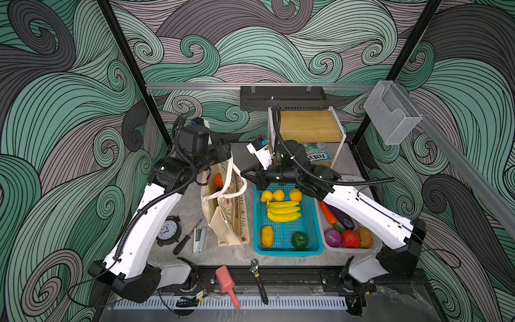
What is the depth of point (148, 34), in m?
0.807
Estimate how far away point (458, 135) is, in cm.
65.0
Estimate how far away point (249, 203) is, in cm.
96.6
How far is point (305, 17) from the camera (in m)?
0.768
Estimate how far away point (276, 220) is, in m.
0.893
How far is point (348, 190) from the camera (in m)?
0.463
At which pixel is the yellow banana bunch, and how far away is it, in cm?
(284, 211), 89.9 cm
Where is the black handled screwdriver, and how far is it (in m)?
(180, 246), 0.820 m
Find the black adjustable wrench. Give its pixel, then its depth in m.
(254, 267), 0.775 m
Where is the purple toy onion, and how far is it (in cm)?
(333, 238), 79.7 cm
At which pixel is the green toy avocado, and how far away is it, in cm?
(299, 240), 80.5 cm
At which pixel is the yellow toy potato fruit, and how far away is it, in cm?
(267, 234), 82.3 cm
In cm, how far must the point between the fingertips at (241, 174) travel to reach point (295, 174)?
19.3
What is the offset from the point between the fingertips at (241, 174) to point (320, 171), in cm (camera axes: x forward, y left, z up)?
-15.2, -21.1, 1.9
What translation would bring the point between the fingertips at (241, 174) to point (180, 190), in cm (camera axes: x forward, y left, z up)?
-24.0, 11.0, -1.5
